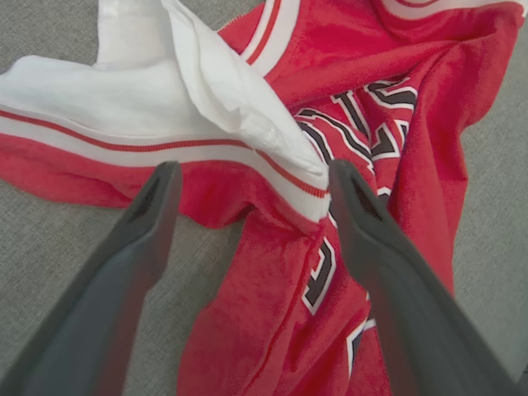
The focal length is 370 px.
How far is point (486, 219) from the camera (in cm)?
24.7
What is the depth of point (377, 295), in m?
0.073
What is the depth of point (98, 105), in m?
0.147
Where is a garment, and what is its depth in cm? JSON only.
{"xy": [352, 74], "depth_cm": 19.5}
